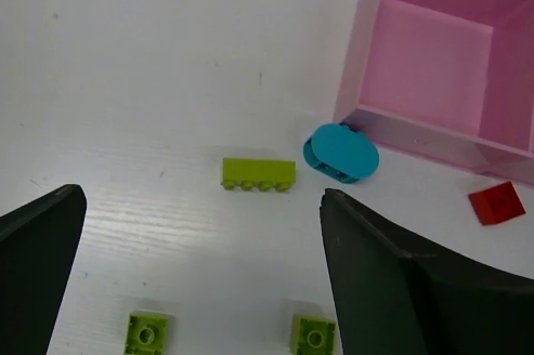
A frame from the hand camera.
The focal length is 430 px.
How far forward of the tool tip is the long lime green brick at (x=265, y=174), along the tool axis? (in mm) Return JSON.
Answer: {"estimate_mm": 134}
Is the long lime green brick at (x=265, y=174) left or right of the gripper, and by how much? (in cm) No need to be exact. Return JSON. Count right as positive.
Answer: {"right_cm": 5}
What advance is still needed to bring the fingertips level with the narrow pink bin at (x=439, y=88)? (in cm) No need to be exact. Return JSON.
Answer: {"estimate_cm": 24}
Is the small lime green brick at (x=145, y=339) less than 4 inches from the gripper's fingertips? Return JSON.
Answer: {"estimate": false}
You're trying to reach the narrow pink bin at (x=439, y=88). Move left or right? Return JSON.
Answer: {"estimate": "right"}
